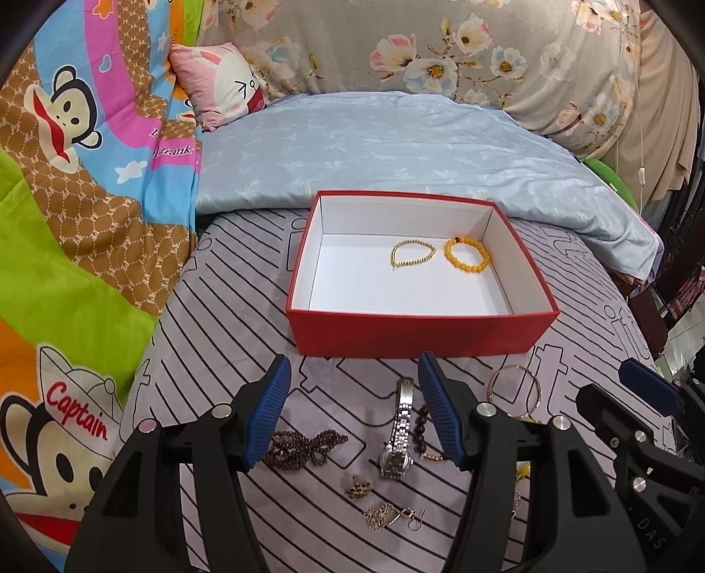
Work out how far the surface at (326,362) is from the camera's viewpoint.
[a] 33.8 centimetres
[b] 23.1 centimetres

b

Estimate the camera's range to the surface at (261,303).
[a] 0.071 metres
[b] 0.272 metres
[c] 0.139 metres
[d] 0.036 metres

b

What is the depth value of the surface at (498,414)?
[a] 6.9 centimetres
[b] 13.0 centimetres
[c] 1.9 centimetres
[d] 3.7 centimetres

a

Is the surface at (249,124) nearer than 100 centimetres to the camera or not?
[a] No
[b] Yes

b

